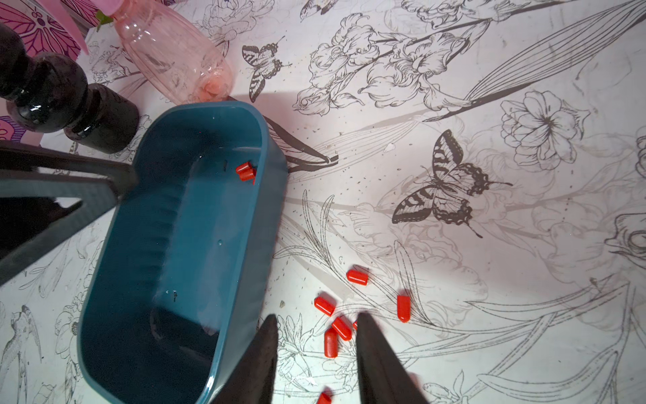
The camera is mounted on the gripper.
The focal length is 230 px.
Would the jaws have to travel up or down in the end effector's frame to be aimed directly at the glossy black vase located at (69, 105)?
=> up
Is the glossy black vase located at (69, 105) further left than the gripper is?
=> Yes.
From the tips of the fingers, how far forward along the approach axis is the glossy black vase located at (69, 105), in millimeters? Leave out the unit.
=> 247
